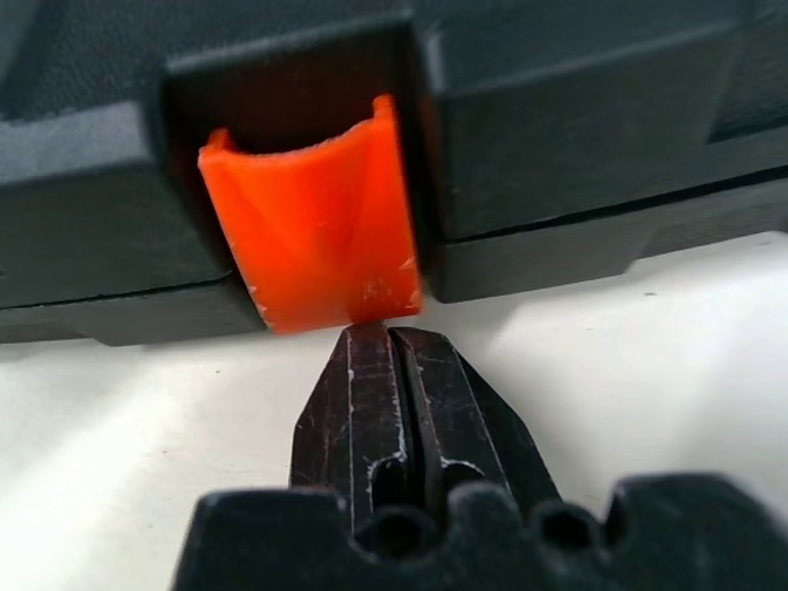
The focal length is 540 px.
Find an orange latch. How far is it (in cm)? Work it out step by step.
Location: (312, 230)
Edge pixels: (223, 231), (408, 203)
Size in pixels = sqrt((408 - 223)^2 + (231 - 203)^2) = 187 px
Physical size: about 2.7 cm
Depth = focal length * physical size / size in pixels = 540 * 2.7 / 187 = 7.8 cm
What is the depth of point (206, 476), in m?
0.10
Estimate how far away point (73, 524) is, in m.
0.10
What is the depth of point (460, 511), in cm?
5.8
